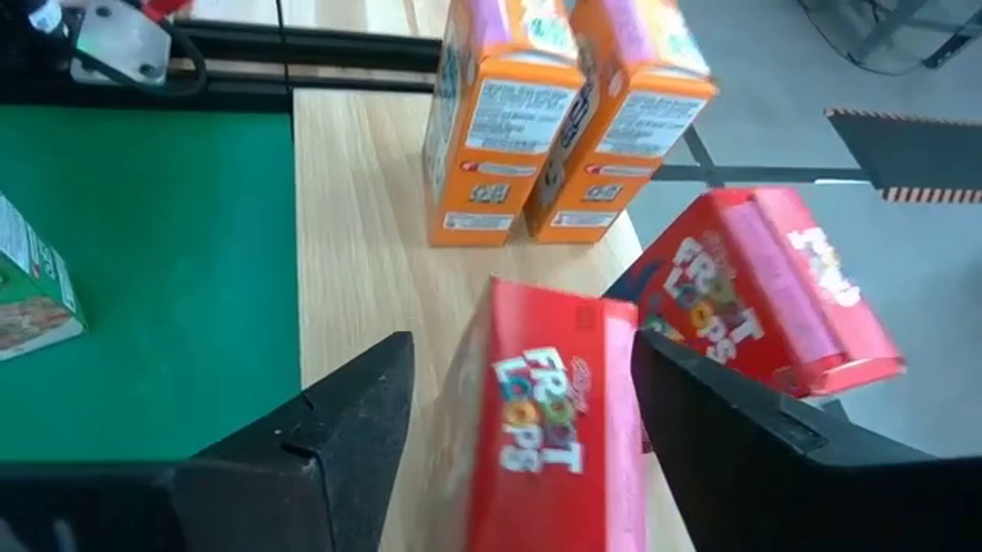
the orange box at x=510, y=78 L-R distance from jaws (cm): left: 0.3
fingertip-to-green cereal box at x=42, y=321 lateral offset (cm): left: 21.6
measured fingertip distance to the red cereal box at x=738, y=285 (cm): 9.0
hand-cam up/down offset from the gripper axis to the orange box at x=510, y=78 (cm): up: 5.8
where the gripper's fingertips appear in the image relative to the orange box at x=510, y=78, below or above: below
